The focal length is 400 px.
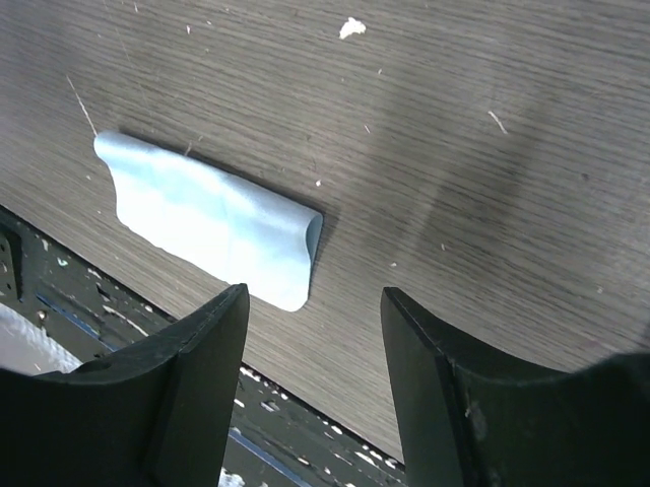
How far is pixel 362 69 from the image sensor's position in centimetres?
15.4

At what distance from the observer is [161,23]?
7.49 inches

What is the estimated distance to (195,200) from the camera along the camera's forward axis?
211 mm

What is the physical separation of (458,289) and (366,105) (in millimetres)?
84

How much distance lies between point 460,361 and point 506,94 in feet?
0.330

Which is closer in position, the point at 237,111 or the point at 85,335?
the point at 237,111

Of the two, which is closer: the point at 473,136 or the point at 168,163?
the point at 473,136

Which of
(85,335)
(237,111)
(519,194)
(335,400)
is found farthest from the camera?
(85,335)

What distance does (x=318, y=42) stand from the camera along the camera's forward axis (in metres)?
0.158

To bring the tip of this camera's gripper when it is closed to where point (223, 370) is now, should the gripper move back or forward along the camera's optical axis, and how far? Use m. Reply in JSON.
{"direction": "back", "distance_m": 0.037}

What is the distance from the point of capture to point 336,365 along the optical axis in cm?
21.1

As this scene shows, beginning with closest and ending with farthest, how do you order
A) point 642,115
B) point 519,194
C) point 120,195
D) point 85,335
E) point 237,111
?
point 642,115, point 519,194, point 237,111, point 120,195, point 85,335

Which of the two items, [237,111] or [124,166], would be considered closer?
[237,111]

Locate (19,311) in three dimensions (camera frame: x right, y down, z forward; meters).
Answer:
(-0.279, 0.060, 0.368)

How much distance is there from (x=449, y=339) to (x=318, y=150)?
108 millimetres

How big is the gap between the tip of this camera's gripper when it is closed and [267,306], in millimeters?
77

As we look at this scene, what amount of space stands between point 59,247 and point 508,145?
315 mm

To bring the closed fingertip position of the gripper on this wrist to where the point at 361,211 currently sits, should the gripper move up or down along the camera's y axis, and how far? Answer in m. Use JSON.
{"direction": "up", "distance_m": 0.034}

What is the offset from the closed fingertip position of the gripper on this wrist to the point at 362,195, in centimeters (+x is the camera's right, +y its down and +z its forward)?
(2.0, -4.1, 2.2)

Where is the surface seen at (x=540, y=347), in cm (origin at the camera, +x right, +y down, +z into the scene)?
(8.8, 3.9, 15.7)

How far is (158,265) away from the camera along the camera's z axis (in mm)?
253

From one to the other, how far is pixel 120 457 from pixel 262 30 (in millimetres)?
164

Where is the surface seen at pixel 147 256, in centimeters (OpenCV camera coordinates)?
(-11.0, 0.5, 25.5)

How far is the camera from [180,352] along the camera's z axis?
8.4 cm

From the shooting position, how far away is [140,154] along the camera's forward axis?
210 mm

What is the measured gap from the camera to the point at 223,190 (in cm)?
19.3

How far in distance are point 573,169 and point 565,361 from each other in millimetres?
75
